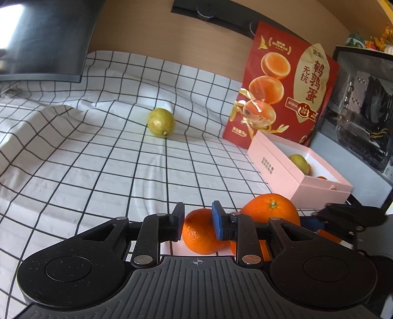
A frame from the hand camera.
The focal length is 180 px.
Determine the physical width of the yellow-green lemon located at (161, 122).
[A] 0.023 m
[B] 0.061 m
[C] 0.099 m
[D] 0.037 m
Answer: [B] 0.061 m
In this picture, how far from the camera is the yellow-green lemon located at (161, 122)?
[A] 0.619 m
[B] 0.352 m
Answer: [B] 0.352 m
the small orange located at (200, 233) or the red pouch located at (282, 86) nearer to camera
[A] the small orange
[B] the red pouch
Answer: [A] the small orange
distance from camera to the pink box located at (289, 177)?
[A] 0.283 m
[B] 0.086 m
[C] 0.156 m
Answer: [A] 0.283 m
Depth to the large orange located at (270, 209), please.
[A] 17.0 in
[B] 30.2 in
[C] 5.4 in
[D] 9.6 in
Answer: [C] 5.4 in
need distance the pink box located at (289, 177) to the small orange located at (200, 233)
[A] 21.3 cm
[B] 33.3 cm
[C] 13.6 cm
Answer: [A] 21.3 cm
